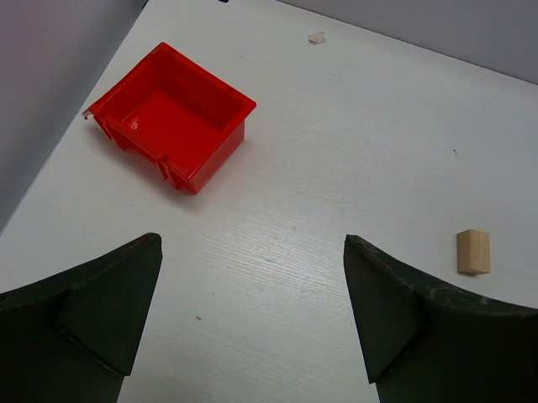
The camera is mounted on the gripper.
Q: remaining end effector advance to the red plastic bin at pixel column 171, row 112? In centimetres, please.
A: 29.5 cm
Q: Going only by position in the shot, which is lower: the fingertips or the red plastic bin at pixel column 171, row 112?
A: The fingertips
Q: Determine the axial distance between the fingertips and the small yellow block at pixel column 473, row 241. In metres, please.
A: 0.135 m
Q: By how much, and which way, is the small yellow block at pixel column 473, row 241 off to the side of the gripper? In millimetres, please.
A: Right by 258 mm
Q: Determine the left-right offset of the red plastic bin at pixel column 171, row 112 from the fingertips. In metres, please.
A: Left by 0.121 m
